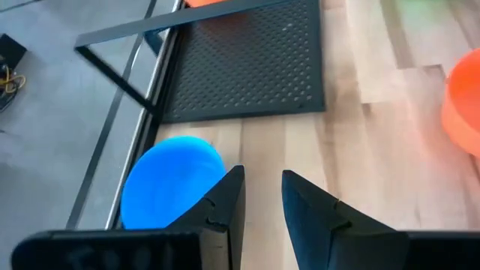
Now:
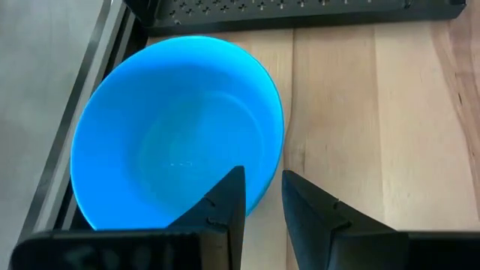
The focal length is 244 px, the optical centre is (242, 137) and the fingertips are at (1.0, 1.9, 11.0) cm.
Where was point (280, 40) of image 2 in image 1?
[234, 125]
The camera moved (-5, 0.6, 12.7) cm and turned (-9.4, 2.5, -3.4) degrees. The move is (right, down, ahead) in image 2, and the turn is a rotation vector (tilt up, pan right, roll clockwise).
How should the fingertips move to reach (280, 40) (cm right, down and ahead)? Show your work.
In image 1: (234, 125)
Lens distortion: small
Without the rotation = (234, 125) rotated by (9.4, -2.5, 3.4) degrees = (225, 83)
Parallax in x = 225 − 280 = -55 px
Pixels from centre = 225 − 242 = -17 px
Depth = (focal length × move right − pixels from centre × move ahead) / parallax = (244 × (-5) − (-17) × 12.7) / (-55) = (-1220 − (-215.9)) / (-55) = -1004.1 / (-55) = 18.3 cm
Right of the camera = (x − centre x) × depth / focal length = (280 − 242) × 18.3 / 244 = 2.9 cm
Down from the camera = (y − centre y) × depth / focal length = (40 − 137) × 18.3 / 244 = -7.3 cm
From the fingertips = (right, down, depth) − fingertips = (2.9, -7.3, 18.3) − (1.0, 1.9, 11.0) = (1.9, -9.2, 7.3) cm
Between the fingers? no
